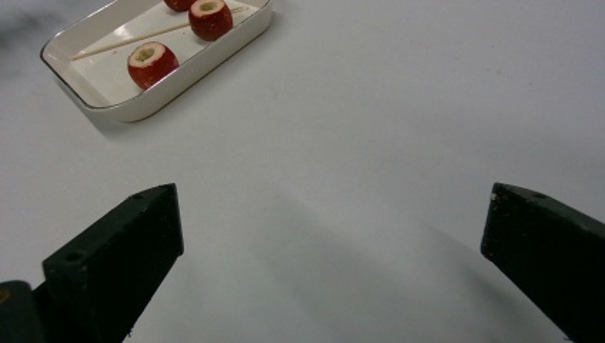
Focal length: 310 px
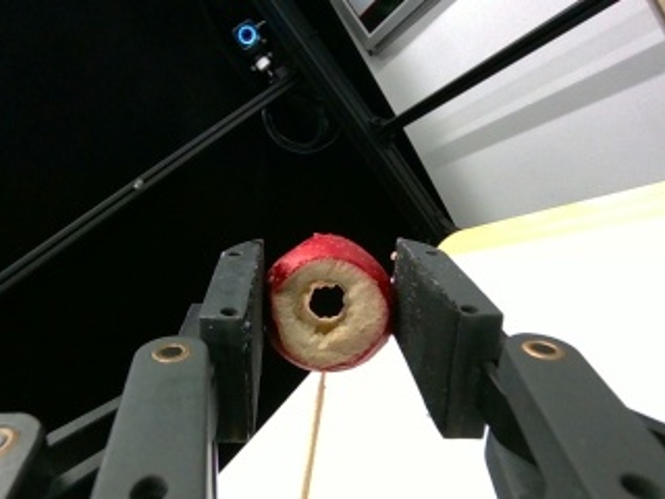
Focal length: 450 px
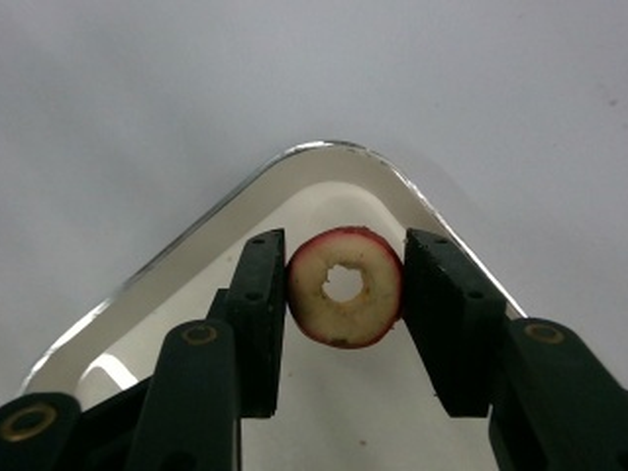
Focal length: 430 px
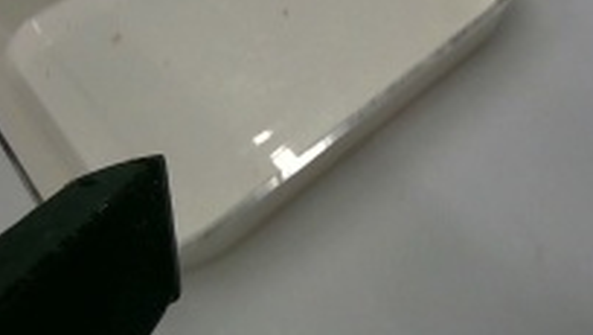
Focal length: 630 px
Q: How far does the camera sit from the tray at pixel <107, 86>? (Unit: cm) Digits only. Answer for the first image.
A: 21.8
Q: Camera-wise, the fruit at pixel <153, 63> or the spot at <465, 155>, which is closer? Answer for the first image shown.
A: spot at <465, 155>
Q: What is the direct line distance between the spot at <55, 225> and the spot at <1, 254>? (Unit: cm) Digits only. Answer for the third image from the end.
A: 14.5
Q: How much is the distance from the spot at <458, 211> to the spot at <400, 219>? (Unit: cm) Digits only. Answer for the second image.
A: 38.5
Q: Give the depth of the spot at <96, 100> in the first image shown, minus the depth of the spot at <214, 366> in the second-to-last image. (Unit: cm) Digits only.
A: 14.8
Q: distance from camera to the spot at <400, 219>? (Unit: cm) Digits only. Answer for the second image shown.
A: 175.6
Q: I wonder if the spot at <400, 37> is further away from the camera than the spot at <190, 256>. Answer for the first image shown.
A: Yes
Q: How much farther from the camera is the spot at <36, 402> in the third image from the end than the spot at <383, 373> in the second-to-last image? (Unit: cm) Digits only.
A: 94.0
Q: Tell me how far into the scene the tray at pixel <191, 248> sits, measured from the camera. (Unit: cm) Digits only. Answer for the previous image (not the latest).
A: 15.0
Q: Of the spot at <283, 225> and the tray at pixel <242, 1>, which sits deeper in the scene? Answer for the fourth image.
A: tray at pixel <242, 1>
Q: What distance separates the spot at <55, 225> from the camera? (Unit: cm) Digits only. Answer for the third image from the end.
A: 113.2
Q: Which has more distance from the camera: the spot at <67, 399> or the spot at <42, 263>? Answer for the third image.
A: spot at <42, 263>
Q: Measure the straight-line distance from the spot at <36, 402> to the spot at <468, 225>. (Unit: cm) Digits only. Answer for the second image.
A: 170.7
